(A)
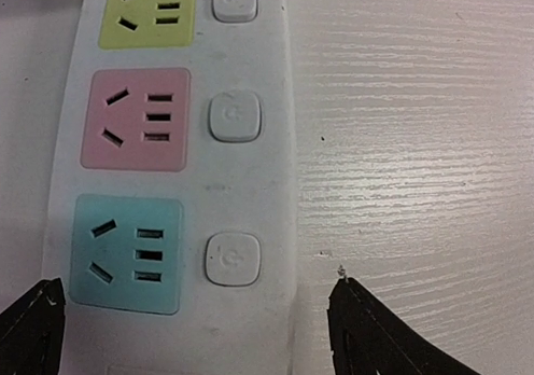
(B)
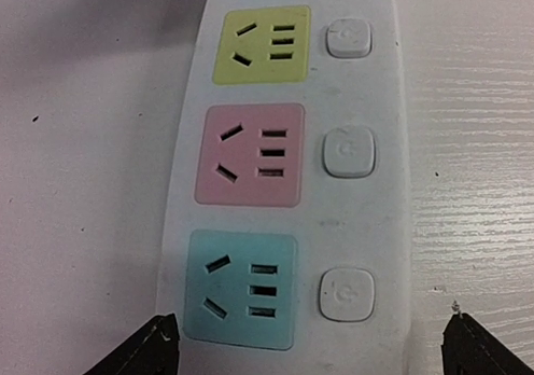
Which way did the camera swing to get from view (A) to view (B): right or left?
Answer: left
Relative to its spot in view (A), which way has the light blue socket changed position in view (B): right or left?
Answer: right
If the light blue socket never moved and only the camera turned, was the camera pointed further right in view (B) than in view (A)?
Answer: no
